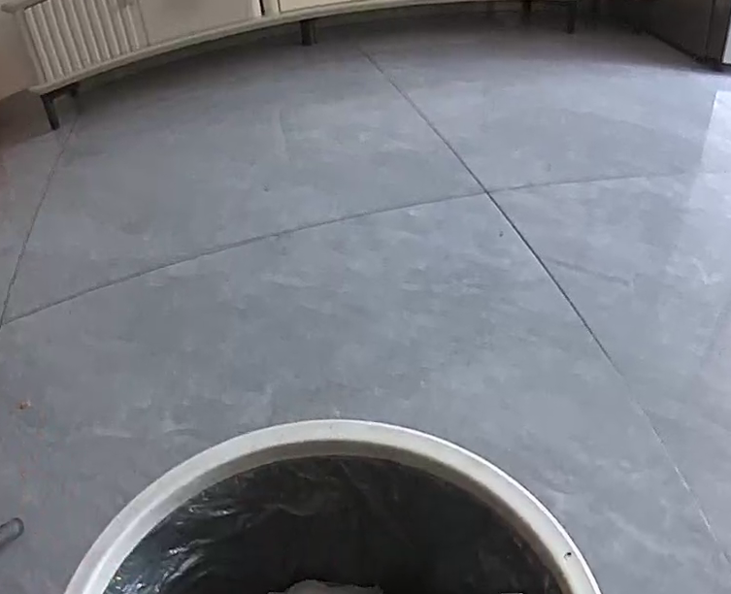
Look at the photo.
The round white bin located at (328, 436) or pixel (402, 152), farther from camera? Reply in plain English.
Answer:
The farther one is pixel (402, 152).
what is distance of pixel (557, 170) to the camera
Give it in centimetres. A rough figure will do. Reply in plain English.
Answer:
About 97 centimetres.
How far off is pixel (65, 65) from whoever took this picture? Give it in centimetres. A rough figure will do. Reply in plain English.
Answer:
137 centimetres.
